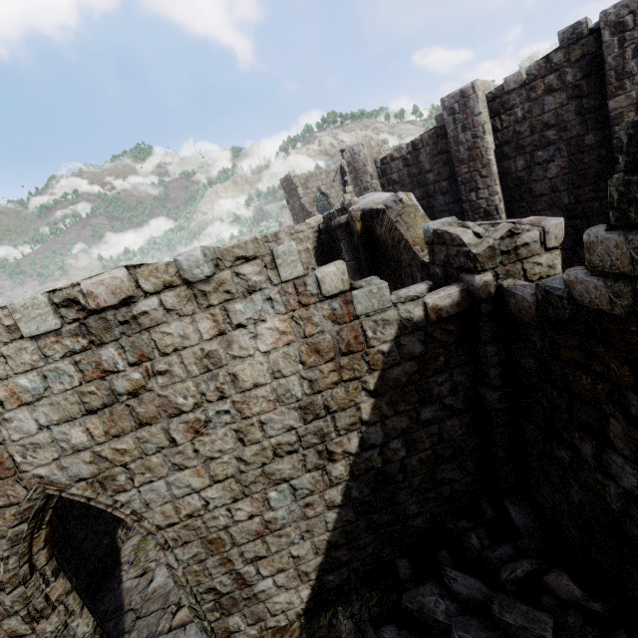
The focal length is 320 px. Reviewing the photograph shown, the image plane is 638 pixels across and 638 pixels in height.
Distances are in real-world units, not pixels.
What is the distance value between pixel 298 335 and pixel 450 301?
2.24 m

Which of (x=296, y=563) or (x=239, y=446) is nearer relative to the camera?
(x=239, y=446)

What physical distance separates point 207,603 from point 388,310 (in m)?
5.67

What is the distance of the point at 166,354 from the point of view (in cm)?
428

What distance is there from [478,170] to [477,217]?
161 cm

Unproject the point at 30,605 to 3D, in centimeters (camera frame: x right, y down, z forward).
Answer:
(-420, 417, 464)

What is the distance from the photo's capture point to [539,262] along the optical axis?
14.5 ft

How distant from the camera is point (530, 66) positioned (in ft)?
31.1

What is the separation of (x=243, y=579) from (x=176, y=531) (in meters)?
1.47

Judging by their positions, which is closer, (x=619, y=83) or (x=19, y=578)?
(x=19, y=578)

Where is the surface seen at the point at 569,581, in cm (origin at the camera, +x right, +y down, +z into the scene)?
(338, 354, 430)

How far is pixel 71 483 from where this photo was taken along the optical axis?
4414 mm

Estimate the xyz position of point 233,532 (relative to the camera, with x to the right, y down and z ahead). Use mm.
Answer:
(-1359, 3409, 5086)

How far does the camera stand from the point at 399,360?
482 centimetres

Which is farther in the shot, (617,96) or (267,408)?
(617,96)

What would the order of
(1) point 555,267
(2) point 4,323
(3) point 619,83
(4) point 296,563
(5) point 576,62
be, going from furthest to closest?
(5) point 576,62 → (3) point 619,83 → (4) point 296,563 → (1) point 555,267 → (2) point 4,323

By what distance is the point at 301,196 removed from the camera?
23.5 m

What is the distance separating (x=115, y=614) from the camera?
22.3ft

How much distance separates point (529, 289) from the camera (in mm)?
3887

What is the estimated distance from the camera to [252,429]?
470cm

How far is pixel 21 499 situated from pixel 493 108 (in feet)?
49.0

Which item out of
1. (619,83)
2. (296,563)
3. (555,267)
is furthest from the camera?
(619,83)

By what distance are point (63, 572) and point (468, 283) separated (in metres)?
7.84
